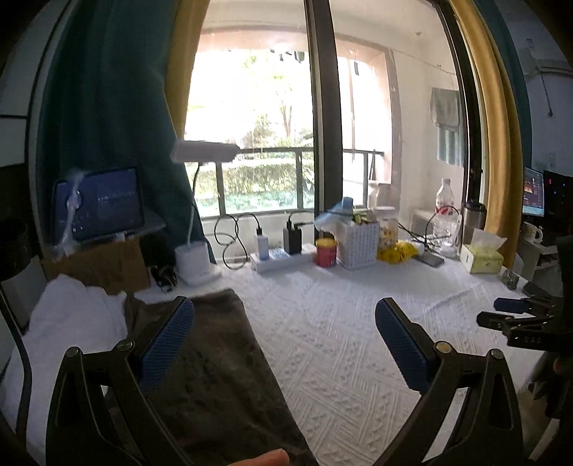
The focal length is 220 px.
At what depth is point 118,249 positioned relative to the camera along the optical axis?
36.8cm

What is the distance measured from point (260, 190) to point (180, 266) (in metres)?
1.657

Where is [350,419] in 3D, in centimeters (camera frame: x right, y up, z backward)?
(7.4, -20.4, -17.7)

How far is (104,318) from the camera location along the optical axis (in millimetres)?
271

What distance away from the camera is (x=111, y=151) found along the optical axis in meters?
0.385

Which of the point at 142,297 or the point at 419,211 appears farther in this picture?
the point at 419,211

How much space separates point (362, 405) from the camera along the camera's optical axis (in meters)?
0.193

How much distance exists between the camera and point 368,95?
1911 mm

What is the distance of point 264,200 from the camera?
2104mm

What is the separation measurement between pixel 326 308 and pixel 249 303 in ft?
0.484

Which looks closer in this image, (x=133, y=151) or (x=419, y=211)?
(x=133, y=151)

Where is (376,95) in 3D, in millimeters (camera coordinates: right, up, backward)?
(1002, 1552, -1908)

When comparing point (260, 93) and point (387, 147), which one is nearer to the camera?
point (260, 93)

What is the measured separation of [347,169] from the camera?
218.7 cm

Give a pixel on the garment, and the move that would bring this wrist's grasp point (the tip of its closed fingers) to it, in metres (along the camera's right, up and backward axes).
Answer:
(215, 358), offset (-0.094, -0.130, -0.126)

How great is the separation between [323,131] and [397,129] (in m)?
1.899

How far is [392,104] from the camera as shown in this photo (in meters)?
1.804

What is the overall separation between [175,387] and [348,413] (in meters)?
0.205
